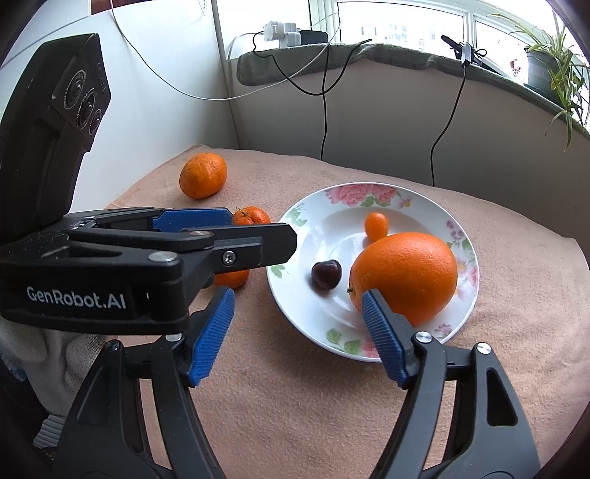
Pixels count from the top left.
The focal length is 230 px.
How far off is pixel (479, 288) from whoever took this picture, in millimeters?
157 millimeters.
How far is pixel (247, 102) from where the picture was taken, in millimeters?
About 487 millimeters.
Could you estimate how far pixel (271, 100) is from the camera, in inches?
Maybe 17.8 inches.
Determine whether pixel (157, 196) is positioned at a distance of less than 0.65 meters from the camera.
Yes.
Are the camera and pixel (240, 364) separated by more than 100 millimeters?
Yes.
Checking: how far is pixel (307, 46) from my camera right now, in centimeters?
It's roughly 33.6 centimeters from the lens.
